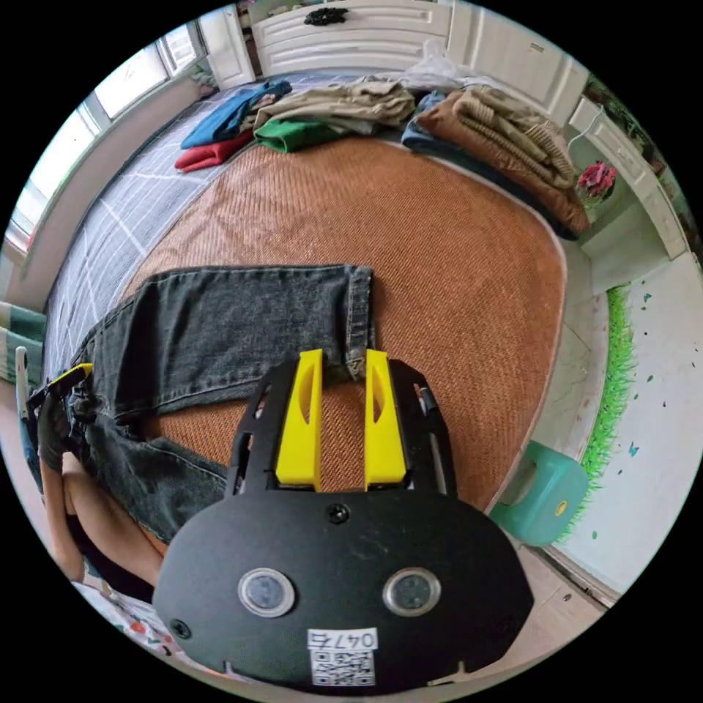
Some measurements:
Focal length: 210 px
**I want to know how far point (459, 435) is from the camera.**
8.0in

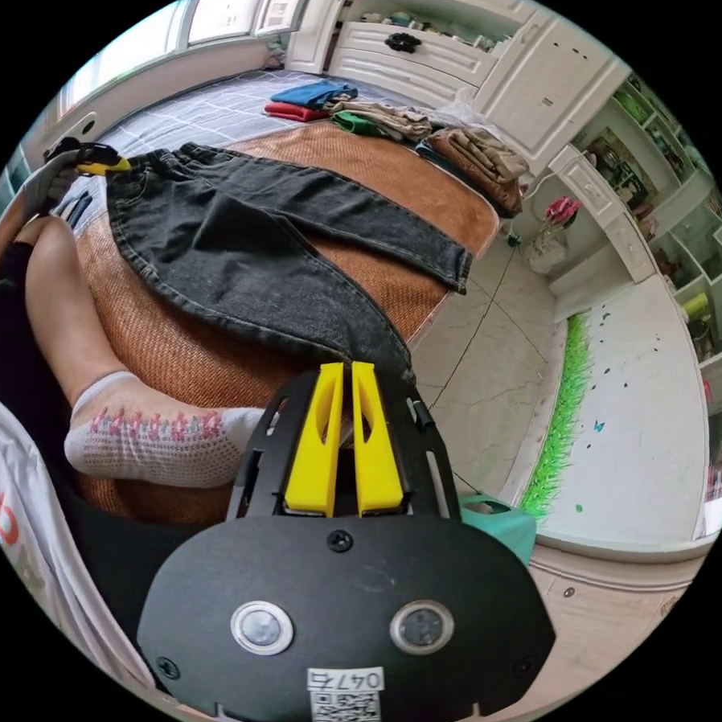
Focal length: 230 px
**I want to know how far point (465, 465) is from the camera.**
35.8in

